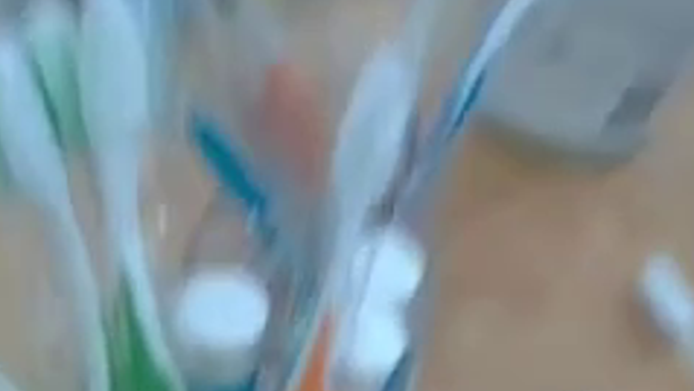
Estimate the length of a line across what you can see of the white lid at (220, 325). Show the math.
True size ≈ 2.8 cm
Edges: (220, 269), (220, 383)
Size in pixels = 383 − 269 = 114 px
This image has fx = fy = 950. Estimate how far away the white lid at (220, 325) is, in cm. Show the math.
Distance from the camera = focal length × true size / size in pixels = 950 × 2.8 / 114 = 23.3 cm
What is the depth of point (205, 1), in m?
0.211
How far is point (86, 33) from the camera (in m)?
0.173
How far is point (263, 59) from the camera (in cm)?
23.2
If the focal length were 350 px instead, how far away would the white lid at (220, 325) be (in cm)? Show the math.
Distance from the camera = focal length × true size / size in pixels = 350 × 2.8 / 114 = 8.6 cm
